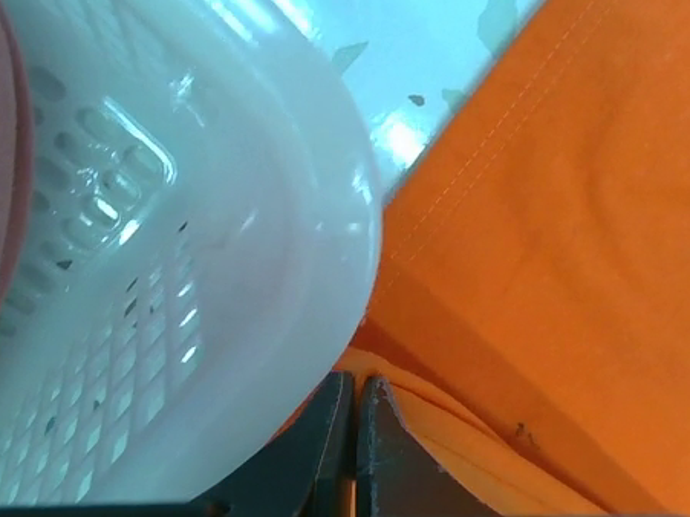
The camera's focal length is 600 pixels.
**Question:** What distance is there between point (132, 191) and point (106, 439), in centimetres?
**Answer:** 8.1 centimetres

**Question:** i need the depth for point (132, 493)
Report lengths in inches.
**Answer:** 4.1 inches

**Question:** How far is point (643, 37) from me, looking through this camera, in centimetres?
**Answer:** 18.8 centimetres

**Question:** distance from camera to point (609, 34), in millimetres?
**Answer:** 187 millimetres

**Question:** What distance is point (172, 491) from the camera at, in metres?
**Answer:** 0.101 metres

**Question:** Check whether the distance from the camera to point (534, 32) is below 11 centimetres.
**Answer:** No

